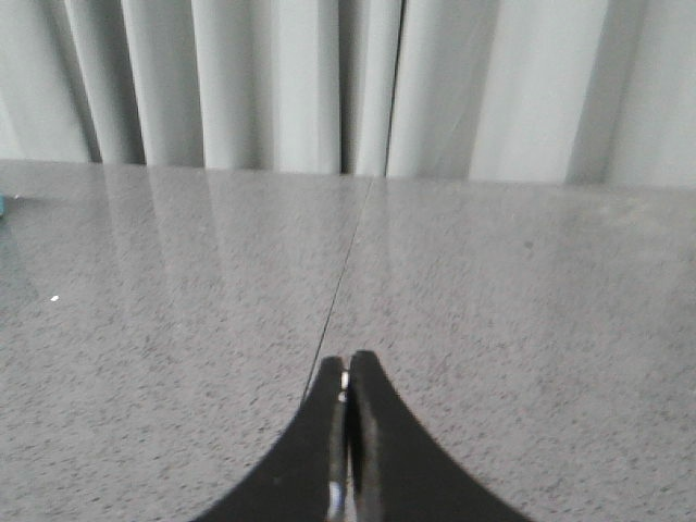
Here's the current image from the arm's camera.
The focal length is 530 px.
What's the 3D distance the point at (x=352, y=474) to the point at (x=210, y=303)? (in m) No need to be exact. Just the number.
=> 0.33
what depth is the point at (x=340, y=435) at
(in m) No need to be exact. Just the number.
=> 0.08
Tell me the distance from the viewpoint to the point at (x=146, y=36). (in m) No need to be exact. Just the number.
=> 0.68
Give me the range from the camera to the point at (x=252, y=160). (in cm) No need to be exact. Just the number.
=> 74
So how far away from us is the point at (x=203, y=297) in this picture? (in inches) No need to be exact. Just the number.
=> 17
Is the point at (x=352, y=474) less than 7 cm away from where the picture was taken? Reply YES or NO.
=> NO
